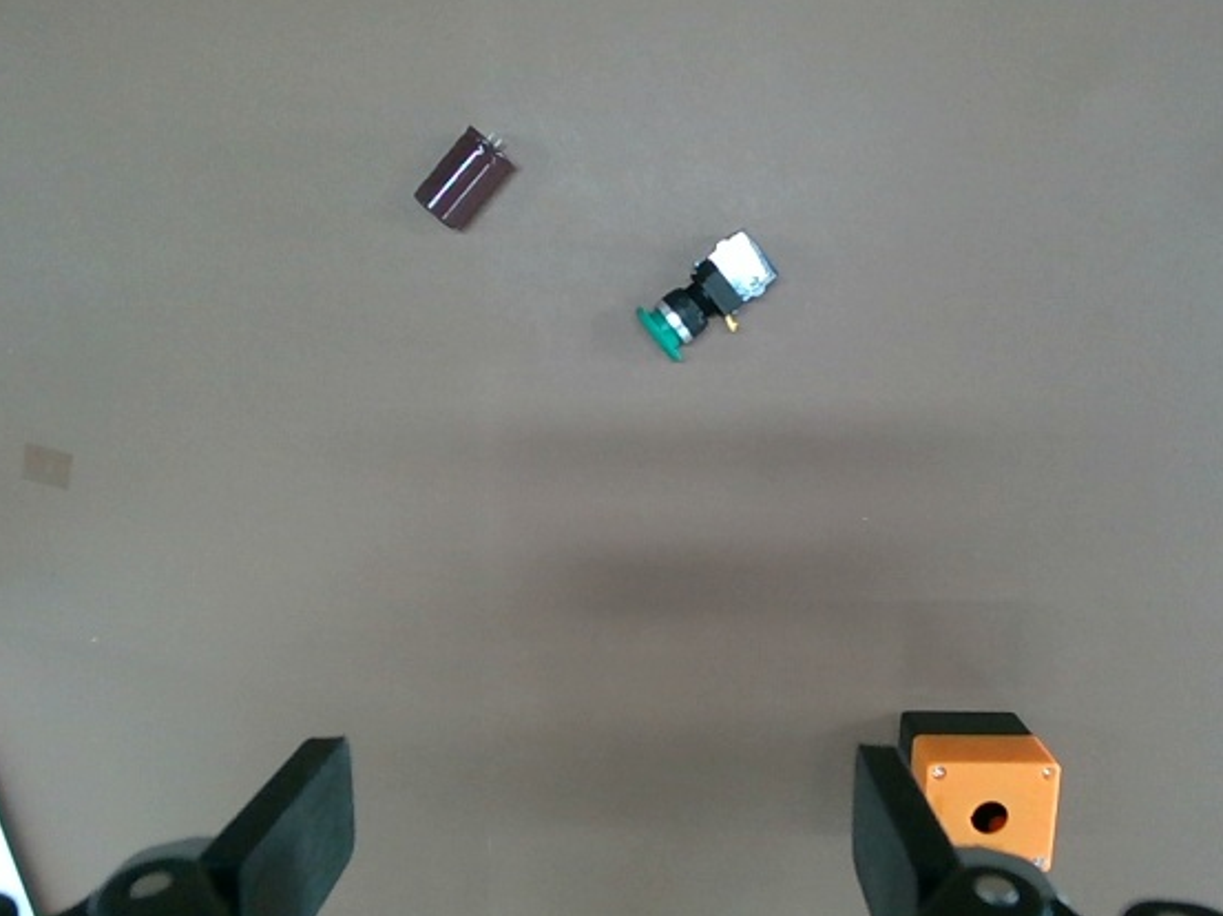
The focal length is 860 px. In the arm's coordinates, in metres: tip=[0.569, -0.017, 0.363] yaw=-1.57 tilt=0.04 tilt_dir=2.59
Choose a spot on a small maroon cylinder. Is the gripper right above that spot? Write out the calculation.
Small maroon cylinder: pixel (472, 171)
Spot straight below the gripper: (655, 460)
Offset right in the picture ≈ -0.098 m
Offset up in the picture ≈ 0.167 m
Picture right, in the arm's axes = (cos(yaw), sin(yaw)) = (cos(-1.57), sin(-1.57)) = (0.001, -1.000)
Picture up, in the arm's axes = (-sin(yaw), cos(yaw)) = (1.000, 0.001)
Move = offset right · picture right + offset up · picture up = -0.098 · (0.001, -1.000) + 0.167 · (1.000, 0.001) = (0.167, 0.098) m
Goal = tip + move = (0.569, -0.017) + (0.167, 0.098) = (0.736, 0.081) m
Length of the move = √(0.167² + 0.098²) = 0.194 m
Lined up (within 0.02 m)? 0.194 ≥ 0.02, so no
